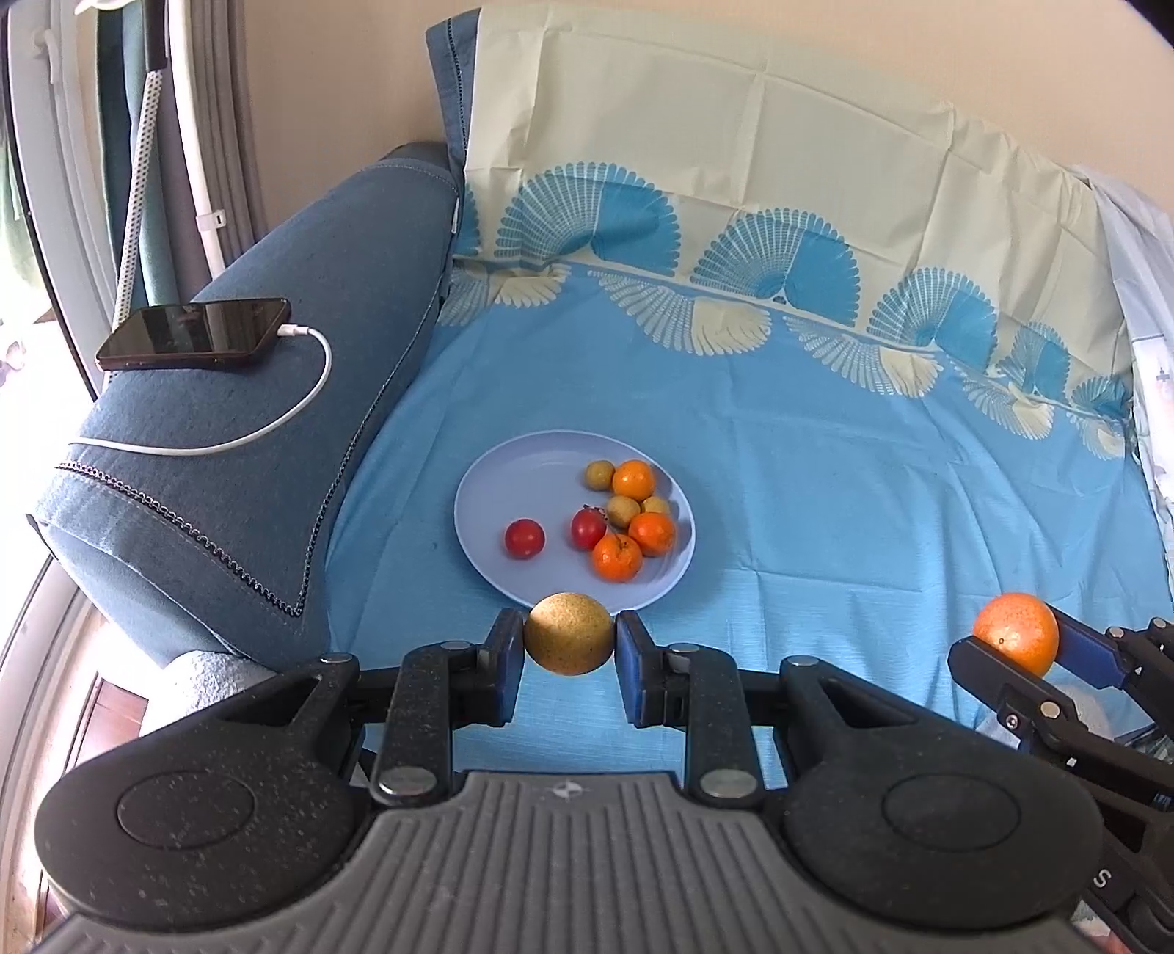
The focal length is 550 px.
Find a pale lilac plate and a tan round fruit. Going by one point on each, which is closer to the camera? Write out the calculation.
Pale lilac plate: at (532, 475), depth ≈ 48.3 cm
Tan round fruit: at (569, 627), depth ≈ 13.2 cm
Compare the depths: 13.2 < 48.3
Closer: tan round fruit
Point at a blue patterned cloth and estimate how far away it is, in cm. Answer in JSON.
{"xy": [878, 475], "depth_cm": 55.2}
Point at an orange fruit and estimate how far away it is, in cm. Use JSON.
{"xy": [1017, 624], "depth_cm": 13.3}
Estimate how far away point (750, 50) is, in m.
0.530
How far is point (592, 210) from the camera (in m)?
0.674
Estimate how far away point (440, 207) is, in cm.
63.0
